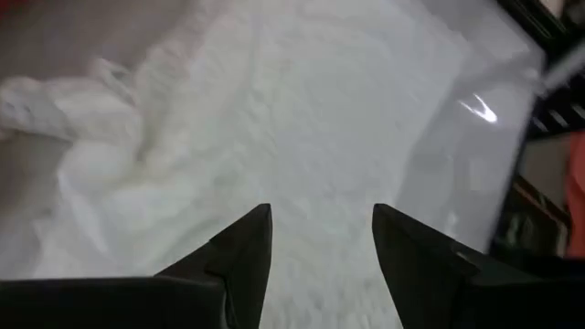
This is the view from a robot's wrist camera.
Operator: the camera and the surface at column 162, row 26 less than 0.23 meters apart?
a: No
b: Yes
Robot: a
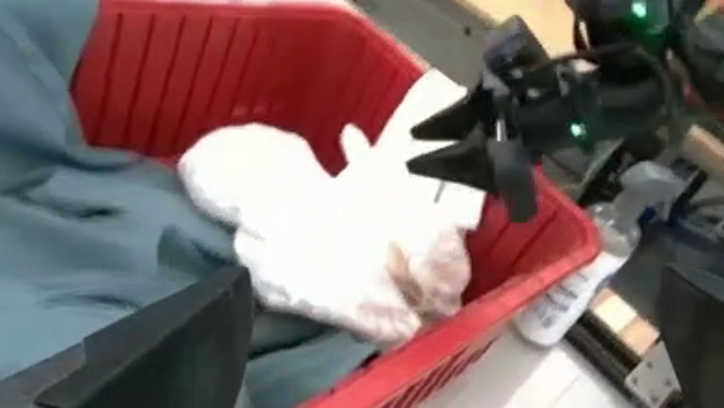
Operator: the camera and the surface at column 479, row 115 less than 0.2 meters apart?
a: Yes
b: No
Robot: b
